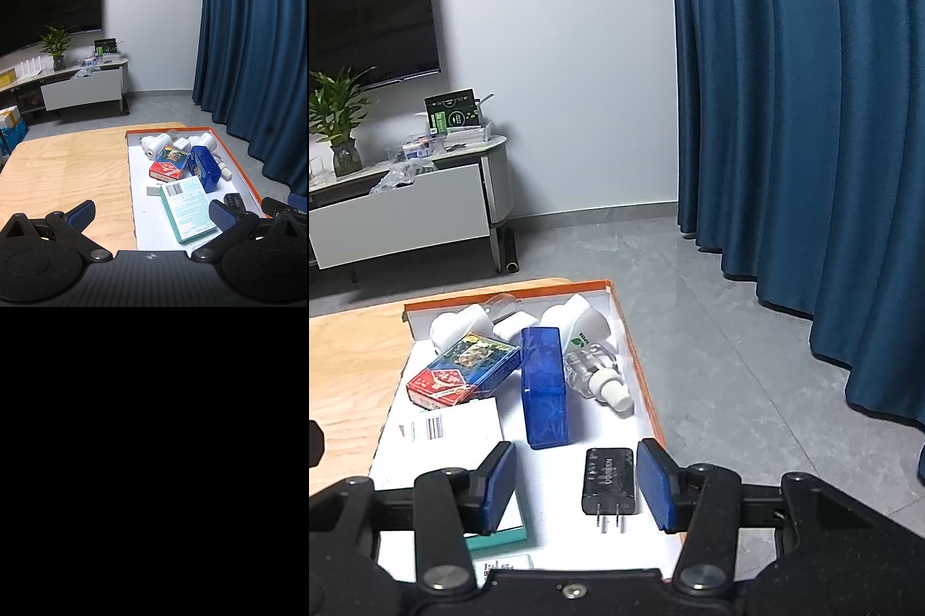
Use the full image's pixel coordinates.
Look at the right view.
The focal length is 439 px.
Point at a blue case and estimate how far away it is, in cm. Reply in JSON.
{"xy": [545, 395], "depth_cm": 33.1}
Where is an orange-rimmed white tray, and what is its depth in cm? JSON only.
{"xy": [638, 388], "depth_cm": 36.5}
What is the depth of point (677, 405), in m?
0.965
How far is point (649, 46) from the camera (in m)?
1.511
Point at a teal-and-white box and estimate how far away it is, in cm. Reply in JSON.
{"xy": [448, 433], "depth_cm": 30.7}
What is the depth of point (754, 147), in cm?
118.2
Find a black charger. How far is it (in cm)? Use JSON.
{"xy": [611, 480], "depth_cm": 31.0}
